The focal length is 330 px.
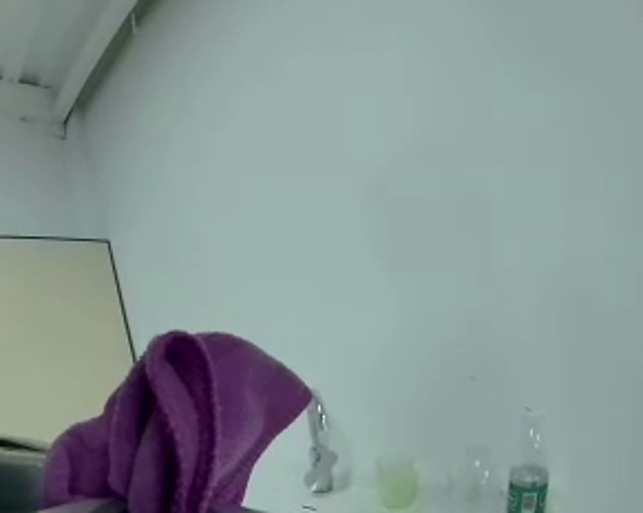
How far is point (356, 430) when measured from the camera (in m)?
0.76

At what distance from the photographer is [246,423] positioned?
0.304ft

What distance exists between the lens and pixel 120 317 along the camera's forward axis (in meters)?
1.31

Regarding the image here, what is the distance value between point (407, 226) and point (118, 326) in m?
1.24

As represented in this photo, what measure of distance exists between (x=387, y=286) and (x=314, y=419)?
0.33 meters

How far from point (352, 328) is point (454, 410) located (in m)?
0.28

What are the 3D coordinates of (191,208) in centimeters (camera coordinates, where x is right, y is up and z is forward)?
(-43.8, 18.1, 113.3)

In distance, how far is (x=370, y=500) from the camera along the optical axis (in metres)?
0.65

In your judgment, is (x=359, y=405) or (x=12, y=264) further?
(x=12, y=264)

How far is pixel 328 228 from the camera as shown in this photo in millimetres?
865

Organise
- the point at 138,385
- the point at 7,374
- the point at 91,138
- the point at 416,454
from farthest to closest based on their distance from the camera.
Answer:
the point at 91,138
the point at 7,374
the point at 416,454
the point at 138,385

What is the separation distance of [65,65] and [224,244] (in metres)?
1.74

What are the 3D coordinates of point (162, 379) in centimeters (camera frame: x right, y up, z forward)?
(-4.1, -3.3, 7.9)

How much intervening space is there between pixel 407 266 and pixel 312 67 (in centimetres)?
57.9

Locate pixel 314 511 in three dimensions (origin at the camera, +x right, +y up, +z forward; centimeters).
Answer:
(3.2, -56.3, 64.9)

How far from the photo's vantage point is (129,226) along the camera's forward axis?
1341 millimetres

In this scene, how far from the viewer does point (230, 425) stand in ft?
0.29

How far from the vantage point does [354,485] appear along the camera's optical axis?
724 millimetres

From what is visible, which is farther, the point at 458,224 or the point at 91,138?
the point at 91,138

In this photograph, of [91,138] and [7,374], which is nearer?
[7,374]

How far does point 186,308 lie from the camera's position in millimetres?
1109

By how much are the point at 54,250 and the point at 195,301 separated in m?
0.79

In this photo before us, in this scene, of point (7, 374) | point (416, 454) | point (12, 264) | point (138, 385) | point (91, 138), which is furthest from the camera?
point (91, 138)
